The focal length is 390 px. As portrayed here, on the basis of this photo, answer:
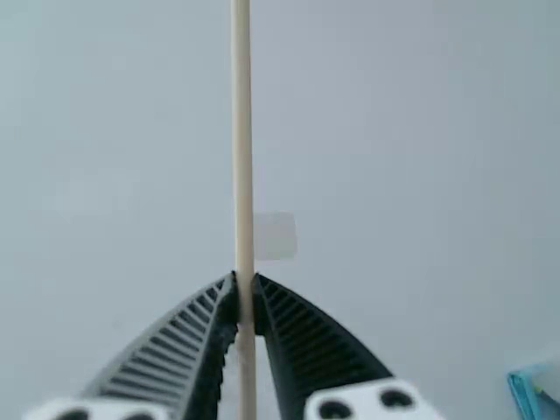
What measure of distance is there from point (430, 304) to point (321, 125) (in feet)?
0.923

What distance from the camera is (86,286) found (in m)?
0.442

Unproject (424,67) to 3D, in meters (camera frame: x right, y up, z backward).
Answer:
(0.203, 0.200, -0.551)

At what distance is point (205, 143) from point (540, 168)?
1.587ft

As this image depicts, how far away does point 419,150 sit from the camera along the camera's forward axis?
544 mm

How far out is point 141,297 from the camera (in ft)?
1.469

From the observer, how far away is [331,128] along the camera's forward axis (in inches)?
20.47

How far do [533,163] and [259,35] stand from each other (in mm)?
431

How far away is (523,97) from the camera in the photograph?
57.8 cm

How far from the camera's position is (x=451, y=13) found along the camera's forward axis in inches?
22.21

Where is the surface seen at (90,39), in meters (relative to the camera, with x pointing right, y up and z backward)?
(-0.220, 0.201, -0.463)

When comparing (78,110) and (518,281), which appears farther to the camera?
(518,281)

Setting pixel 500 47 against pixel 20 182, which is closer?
pixel 20 182

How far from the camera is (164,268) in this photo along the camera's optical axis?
1.490 feet

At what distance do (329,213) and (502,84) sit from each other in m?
0.323

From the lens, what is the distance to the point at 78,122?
449mm
